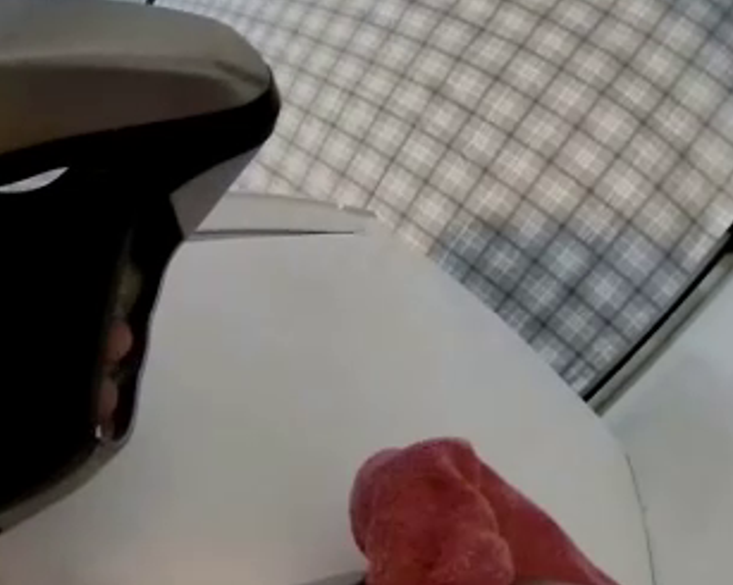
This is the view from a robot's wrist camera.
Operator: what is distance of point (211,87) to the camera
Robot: 71 mm
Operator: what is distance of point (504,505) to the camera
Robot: 88 mm
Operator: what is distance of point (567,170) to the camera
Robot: 518 mm
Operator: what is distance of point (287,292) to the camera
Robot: 245 mm
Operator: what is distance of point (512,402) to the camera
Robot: 289 mm
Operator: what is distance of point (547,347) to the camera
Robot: 538 mm
